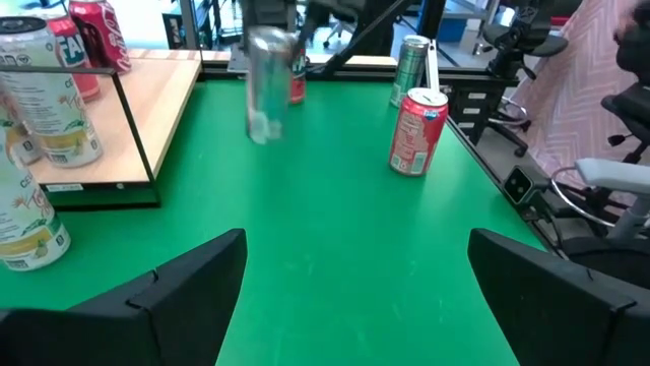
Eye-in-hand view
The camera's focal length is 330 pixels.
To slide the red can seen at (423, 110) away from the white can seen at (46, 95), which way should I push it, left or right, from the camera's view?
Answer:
right
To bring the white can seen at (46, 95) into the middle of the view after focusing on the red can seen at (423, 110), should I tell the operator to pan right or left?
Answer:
left
